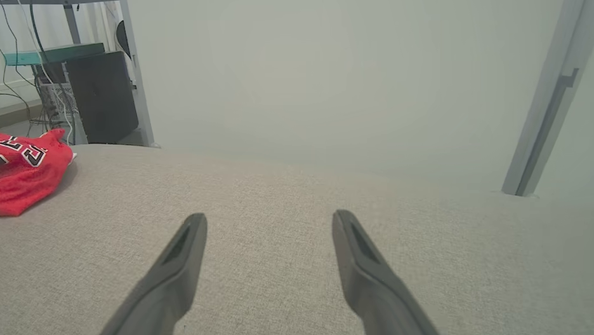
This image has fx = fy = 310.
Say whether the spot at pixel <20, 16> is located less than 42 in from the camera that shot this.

no

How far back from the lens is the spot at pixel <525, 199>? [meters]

I'd estimate 0.434 m.

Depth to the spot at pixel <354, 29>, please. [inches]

28.0 in.

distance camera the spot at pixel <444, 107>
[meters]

Somewhere near 0.716 m.

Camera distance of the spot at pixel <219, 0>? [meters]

It's about 0.768 m away.

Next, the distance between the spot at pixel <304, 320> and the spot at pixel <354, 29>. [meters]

They're about 0.639 m apart.

